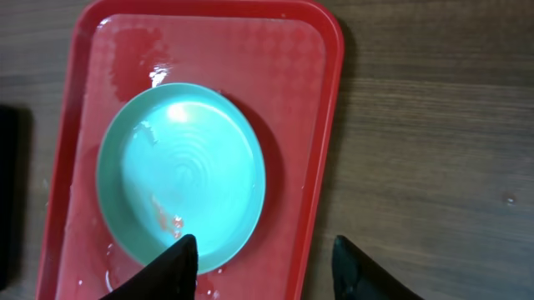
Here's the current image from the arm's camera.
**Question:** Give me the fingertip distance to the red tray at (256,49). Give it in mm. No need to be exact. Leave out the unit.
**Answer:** 208

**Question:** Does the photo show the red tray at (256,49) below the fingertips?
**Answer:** no

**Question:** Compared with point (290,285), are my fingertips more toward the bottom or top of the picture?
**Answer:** top

